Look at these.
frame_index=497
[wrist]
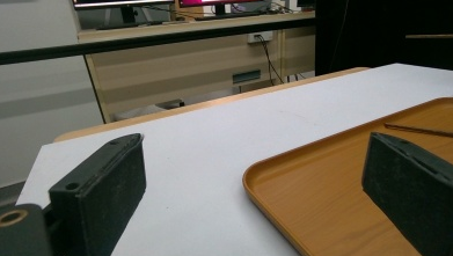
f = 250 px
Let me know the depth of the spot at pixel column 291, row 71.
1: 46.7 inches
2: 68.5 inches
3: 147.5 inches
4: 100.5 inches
2
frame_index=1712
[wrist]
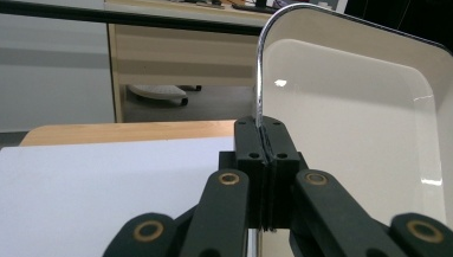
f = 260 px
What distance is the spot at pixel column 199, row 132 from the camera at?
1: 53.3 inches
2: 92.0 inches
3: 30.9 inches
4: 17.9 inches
4
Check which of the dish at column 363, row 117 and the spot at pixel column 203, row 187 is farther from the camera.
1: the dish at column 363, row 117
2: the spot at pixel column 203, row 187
2
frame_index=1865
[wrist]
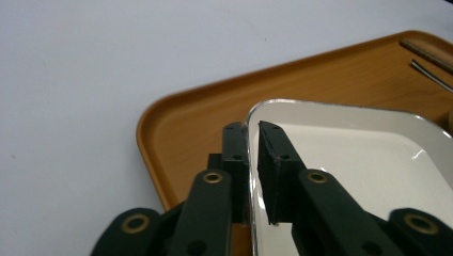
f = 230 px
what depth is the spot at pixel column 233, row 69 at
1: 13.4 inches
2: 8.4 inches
2
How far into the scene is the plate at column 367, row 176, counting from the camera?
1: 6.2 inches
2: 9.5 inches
1
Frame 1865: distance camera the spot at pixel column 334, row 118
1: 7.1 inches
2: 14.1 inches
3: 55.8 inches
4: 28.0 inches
1
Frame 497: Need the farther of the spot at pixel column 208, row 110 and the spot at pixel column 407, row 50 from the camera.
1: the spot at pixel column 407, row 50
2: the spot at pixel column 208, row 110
1
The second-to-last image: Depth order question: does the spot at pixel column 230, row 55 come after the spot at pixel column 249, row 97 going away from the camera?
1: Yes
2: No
2
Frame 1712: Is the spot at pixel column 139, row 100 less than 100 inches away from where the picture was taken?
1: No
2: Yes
2
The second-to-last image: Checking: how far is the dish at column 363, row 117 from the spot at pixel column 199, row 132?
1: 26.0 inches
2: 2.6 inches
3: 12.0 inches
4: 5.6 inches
3
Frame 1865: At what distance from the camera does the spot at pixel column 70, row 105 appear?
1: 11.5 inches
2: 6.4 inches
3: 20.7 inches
2
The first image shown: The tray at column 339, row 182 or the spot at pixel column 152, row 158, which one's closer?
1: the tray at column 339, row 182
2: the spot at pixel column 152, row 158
1
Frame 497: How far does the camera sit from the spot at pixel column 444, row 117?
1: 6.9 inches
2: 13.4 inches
2
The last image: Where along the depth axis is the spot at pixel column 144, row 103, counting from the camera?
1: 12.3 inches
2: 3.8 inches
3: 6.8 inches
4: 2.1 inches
3
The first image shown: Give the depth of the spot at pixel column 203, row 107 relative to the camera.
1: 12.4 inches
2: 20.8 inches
2
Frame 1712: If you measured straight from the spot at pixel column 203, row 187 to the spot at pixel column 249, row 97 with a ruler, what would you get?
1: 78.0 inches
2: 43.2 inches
1
